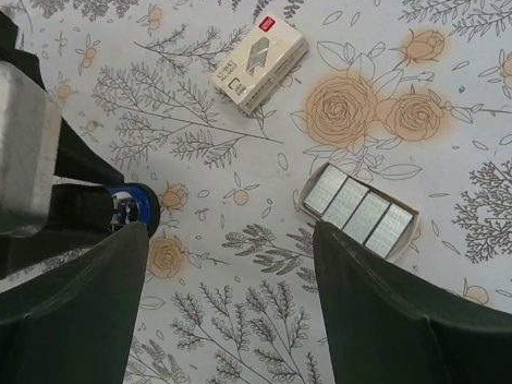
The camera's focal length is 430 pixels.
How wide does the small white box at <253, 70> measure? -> 3.2 cm.
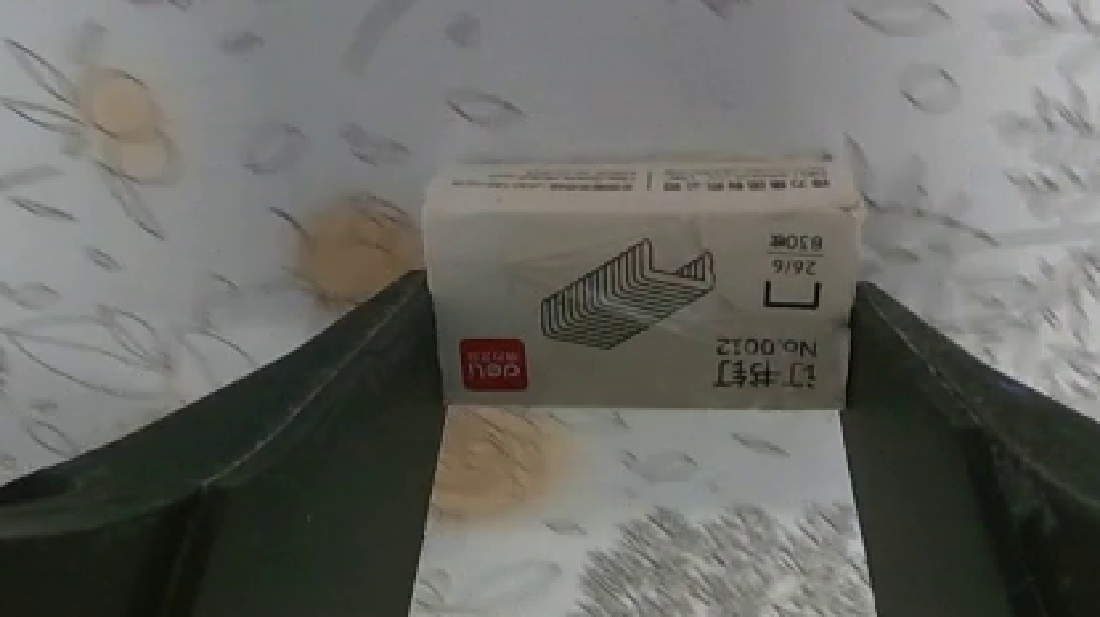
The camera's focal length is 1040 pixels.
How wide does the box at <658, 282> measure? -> 3.4 cm.
